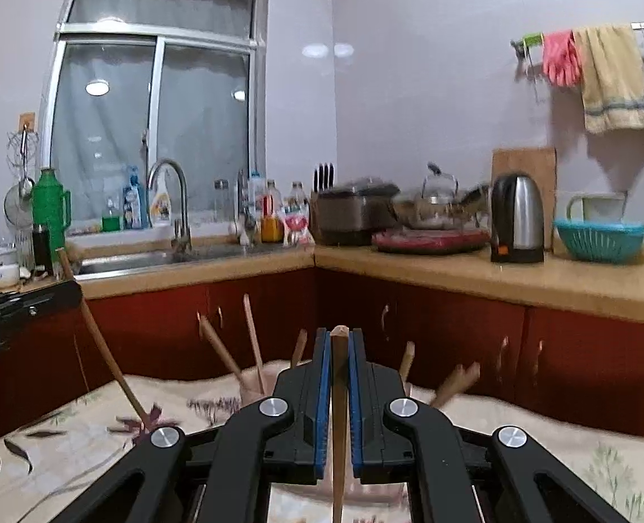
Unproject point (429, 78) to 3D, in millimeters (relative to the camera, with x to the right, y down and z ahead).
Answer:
(461, -802, 1322)

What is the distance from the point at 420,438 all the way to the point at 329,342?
5.5cm

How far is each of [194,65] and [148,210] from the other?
82.5cm

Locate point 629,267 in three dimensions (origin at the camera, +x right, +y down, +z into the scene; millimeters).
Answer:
(776, 20, 626)

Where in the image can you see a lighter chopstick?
(338, 426)

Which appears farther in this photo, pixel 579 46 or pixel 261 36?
pixel 261 36

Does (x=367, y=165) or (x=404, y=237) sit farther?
(x=367, y=165)

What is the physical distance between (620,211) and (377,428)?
1.023m

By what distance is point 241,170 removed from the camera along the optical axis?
174.8 cm

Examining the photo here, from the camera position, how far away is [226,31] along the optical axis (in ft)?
5.308

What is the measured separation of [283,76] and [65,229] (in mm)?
1298

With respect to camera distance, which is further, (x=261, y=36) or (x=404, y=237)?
(x=261, y=36)

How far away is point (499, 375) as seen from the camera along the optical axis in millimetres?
648

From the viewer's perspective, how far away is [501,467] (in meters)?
0.054

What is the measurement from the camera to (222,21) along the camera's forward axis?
1.594 meters

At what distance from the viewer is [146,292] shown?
0.849 meters

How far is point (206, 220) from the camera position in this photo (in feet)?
5.234

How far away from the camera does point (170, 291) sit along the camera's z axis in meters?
0.891
